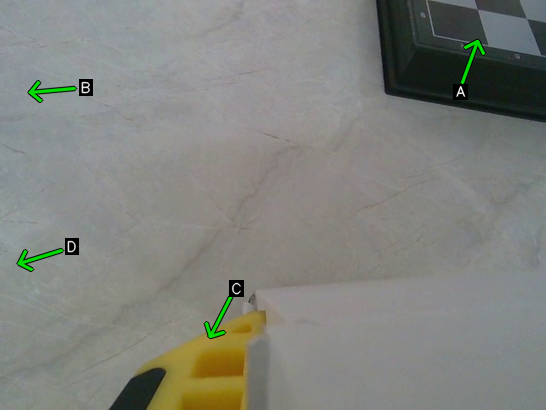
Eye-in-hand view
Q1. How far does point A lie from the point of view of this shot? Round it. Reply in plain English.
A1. Maybe 23 centimetres.

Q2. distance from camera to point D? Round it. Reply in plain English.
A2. 16 centimetres.

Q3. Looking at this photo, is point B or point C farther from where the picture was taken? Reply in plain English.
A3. Point B is further away.

